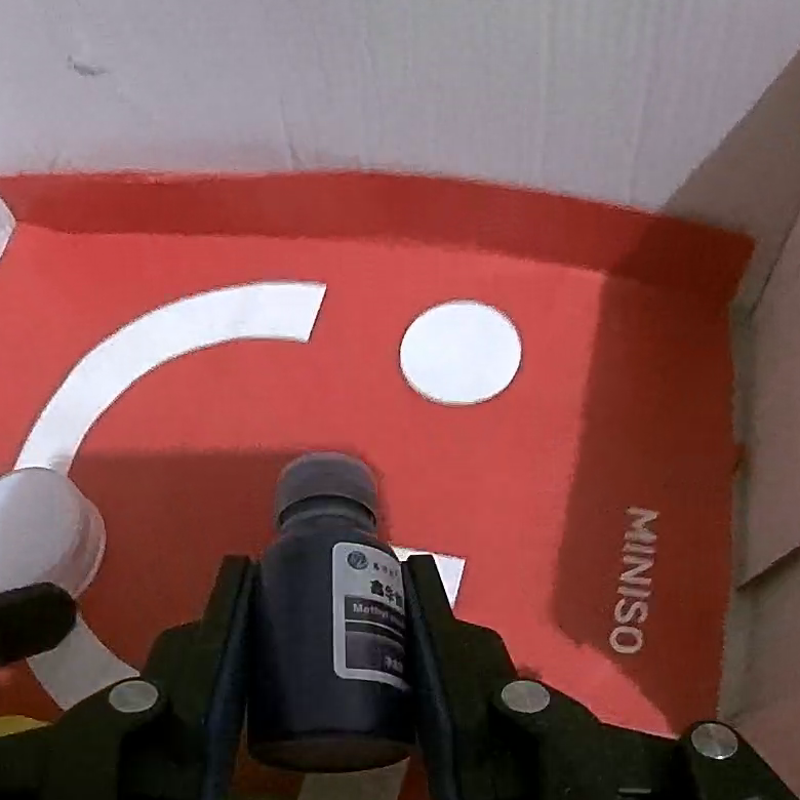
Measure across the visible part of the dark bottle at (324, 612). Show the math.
Actual size ≈ 2.6 cm
Endpoints: (252, 612), (406, 612)
Size in the image = 406 - 252 = 154 px
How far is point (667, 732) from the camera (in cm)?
10.8
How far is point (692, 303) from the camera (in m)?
0.156
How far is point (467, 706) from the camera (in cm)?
7.8
